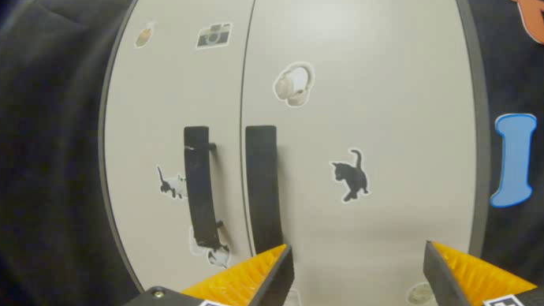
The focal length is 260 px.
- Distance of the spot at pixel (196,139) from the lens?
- 0.256 m
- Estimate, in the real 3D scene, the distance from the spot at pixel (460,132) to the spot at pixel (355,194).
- 0.133 m
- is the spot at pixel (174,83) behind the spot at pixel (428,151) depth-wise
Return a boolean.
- true
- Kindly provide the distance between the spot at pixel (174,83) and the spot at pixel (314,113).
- 0.190 m
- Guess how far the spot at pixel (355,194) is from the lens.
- 0.244 m
